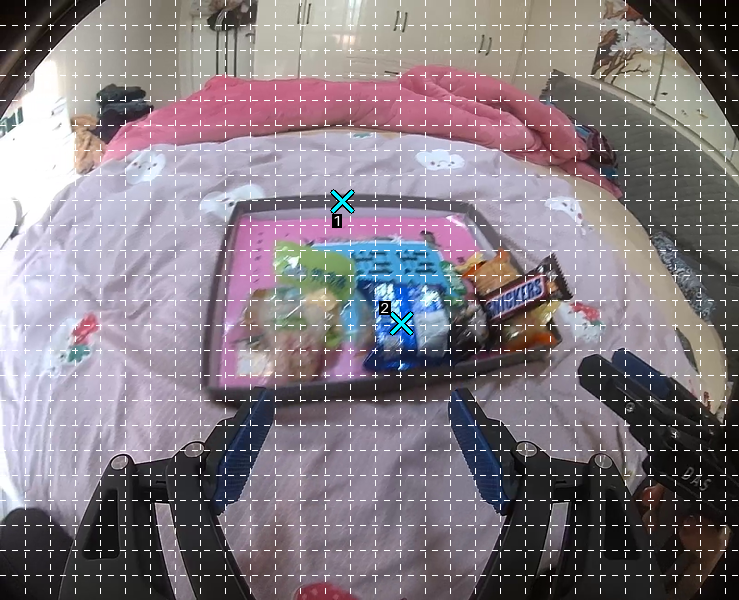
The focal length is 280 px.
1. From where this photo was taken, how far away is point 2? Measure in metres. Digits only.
0.180
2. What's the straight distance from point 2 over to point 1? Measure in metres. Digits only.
0.206
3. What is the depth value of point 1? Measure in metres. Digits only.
0.321
